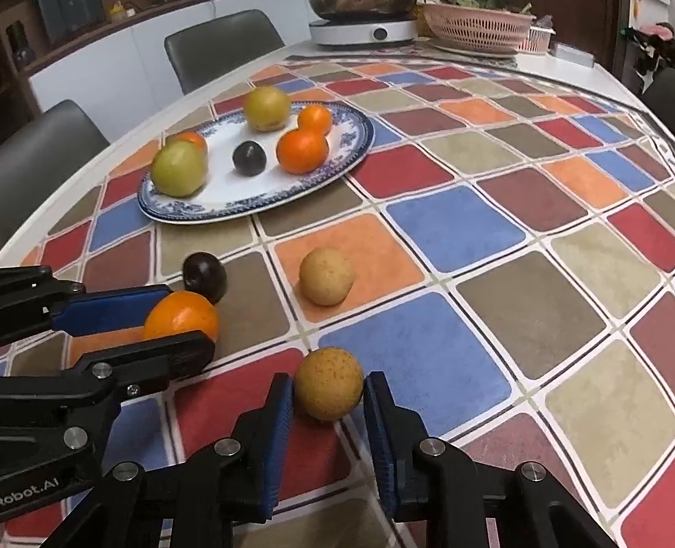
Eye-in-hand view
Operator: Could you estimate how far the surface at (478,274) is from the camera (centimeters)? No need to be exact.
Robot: 17 cm.
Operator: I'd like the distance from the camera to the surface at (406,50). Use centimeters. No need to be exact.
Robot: 57 cm.
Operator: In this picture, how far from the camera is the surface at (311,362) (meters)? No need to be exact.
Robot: 0.12 m.
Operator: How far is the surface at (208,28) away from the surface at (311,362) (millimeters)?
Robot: 957 mm.
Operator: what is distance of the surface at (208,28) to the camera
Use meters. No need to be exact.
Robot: 0.69 m.
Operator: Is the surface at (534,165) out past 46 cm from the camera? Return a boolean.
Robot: False
